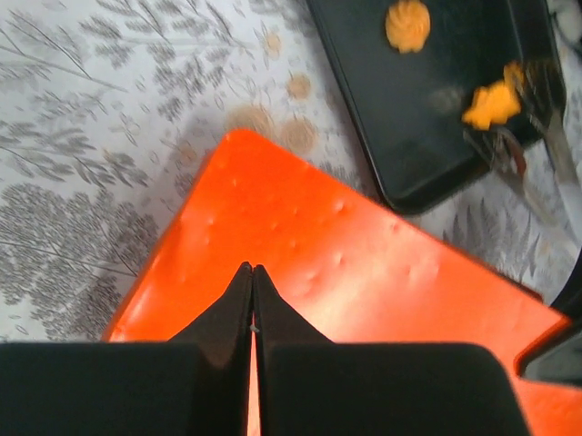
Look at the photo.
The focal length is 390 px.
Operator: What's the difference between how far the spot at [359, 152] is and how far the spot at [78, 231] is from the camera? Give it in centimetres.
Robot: Looks like 8.8 cm.
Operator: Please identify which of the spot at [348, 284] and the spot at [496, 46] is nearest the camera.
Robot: The spot at [348, 284] is closer to the camera.
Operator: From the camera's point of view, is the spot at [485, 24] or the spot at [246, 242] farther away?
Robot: Looks like the spot at [485, 24].
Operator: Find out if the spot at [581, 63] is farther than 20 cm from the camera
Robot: yep
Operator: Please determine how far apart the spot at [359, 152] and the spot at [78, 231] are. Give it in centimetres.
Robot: Roughly 22.9 cm in a straight line.
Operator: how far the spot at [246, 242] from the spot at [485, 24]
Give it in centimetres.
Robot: Around 32.7 cm, point to point.
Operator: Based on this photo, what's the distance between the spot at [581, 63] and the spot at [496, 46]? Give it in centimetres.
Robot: About 12.8 cm.
